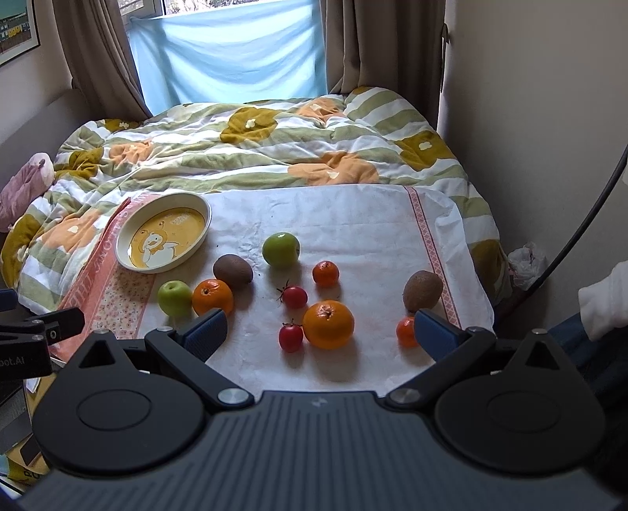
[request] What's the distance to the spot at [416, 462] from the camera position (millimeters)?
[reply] 37 mm
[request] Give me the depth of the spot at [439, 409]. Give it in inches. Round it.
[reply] 2 in
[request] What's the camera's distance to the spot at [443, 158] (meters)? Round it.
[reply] 0.89 m
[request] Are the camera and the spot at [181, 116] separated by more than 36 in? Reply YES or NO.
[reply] YES
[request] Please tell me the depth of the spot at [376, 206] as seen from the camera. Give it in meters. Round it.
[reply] 0.53 m
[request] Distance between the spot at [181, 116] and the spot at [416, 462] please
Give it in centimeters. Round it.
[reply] 160 cm
